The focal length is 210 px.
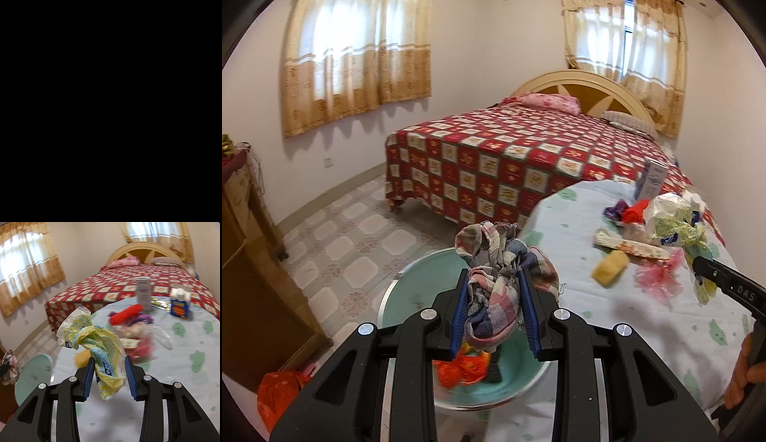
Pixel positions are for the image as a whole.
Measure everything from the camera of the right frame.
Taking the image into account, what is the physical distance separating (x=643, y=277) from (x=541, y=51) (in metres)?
2.755

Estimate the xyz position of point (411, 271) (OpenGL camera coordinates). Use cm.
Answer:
(-11.6, -6.7, -27.2)

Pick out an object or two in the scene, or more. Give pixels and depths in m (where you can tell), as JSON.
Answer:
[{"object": "wrapper", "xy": [674, 221], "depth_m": 0.160}, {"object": "yellow sponge", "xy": [609, 268], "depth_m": 0.249}, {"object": "teal bin", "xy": [402, 299], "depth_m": 0.265}, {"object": "crumpled checked cloth", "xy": [494, 272], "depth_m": 0.117}, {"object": "bed", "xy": [494, 163], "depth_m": 0.755}, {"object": "wooden cabinet", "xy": [253, 272]}]

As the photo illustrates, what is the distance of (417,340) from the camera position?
60 millimetres

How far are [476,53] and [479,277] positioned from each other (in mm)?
3162

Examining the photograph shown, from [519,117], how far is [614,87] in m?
1.422

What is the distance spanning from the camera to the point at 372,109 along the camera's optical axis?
1.374 m

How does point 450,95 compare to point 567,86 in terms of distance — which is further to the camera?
point 450,95

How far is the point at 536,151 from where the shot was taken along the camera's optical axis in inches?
27.49

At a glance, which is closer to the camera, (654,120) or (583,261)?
(583,261)

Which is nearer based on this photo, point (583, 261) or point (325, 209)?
point (583, 261)

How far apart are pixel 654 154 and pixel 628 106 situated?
118.9 centimetres

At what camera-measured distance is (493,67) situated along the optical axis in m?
2.283

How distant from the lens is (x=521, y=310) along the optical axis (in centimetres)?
10.2

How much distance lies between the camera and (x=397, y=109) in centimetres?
170.2

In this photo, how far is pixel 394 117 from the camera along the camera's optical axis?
5.601 feet

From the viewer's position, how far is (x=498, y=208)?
858mm

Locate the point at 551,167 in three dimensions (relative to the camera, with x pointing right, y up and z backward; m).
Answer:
(0.187, 0.182, -0.644)
